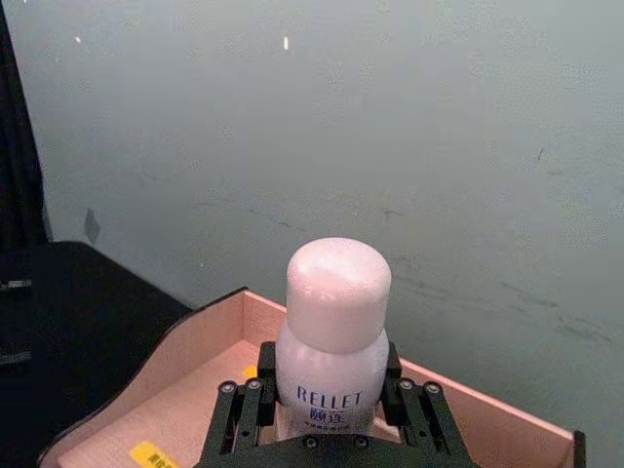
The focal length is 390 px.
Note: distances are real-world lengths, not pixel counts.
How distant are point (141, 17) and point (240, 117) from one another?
0.699 ft

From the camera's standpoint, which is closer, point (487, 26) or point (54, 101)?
point (487, 26)

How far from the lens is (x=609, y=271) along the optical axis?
257mm

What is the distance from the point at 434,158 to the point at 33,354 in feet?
1.65

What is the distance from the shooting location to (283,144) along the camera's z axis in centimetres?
40.2

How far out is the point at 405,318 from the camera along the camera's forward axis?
1.192 feet

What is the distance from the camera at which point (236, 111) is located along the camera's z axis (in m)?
0.43

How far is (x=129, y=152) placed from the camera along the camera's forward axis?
593mm

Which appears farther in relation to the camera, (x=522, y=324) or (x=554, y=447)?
(x=522, y=324)

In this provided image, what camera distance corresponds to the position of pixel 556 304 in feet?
0.92

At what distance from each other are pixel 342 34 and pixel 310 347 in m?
0.30

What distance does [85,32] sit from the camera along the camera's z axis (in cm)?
58.4

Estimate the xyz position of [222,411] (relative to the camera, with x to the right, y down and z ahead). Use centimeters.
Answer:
(-2.8, 5.8, 12.5)

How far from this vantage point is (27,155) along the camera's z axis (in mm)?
800

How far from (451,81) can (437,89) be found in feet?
0.04

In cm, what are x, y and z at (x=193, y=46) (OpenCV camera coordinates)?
(-13.6, -22.1, 44.8)

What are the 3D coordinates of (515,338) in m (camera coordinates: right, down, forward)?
(0.165, 0.084, 0.305)

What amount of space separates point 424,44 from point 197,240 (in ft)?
1.25

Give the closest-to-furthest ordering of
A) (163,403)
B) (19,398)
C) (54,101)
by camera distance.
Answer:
(163,403) < (19,398) < (54,101)

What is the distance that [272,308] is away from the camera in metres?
0.34

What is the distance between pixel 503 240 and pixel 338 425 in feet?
0.72

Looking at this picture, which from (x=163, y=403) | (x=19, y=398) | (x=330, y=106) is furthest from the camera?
(x=19, y=398)

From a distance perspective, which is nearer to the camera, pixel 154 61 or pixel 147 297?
pixel 154 61
